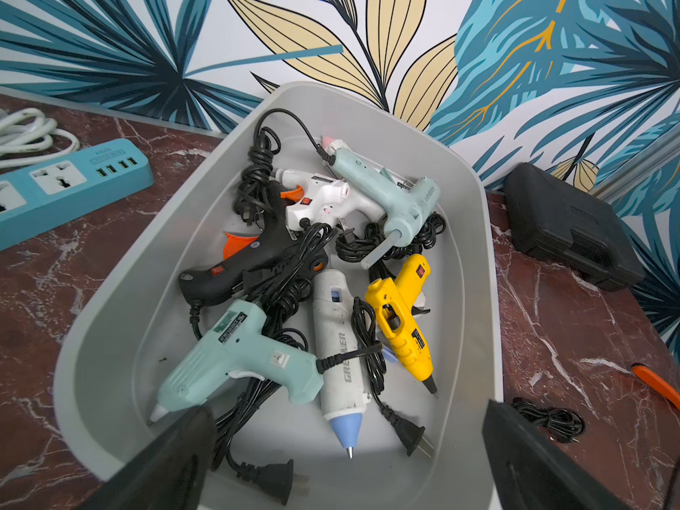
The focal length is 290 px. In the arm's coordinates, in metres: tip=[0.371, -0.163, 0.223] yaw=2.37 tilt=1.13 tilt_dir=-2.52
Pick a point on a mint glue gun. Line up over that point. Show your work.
Mint glue gun: pixel (407, 206)
Spot straight below the gripper: (265, 453)
Offset right in the image ≈ 0.126 m
Offset up in the image ≈ 0.249 m
Image right, in the arm's axes = (cos(yaw), sin(yaw)) = (cos(2.37), sin(2.37)) = (-0.717, 0.697)
Image up, in the arm's axes = (-sin(yaw), cos(yaw)) = (-0.697, -0.717)
Move = offset right × image right + offset up × image up = 0.126 × (-0.717, 0.697) + 0.249 × (-0.697, -0.717) = (-0.264, -0.091) m
Goal = tip + move = (0.371, -0.163) + (-0.264, -0.091) = (0.107, -0.254) m
Length of the move = √((-0.264)² + (-0.091)²) = 0.279 m
Lined up before moving (within 0.02 m)? 0.279 ≥ 0.02, so no
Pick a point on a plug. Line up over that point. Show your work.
Plug: pixel (271, 477)
Spot straight below the gripper: (265, 453)
Offset right in the image ≈ 0.005 m
Offset up in the image ≈ -0.016 m
Image right, in the arm's axes = (cos(yaw), sin(yaw)) = (cos(2.37), sin(2.37)) = (-0.717, 0.697)
Image up, in the arm's axes = (-sin(yaw), cos(yaw)) = (-0.697, -0.717)
Move = offset right × image right + offset up × image up = 0.005 × (-0.717, 0.697) + (-0.016) × (-0.697, -0.717) = (0.008, 0.015) m
Goal = tip + move = (0.371, -0.163) + (0.008, 0.015) = (0.379, -0.148) m
Length of the move = √(0.008² + 0.015²) = 0.017 m
Lined up before moving (within 0.02 m)? 0.017 < 0.02, so yes
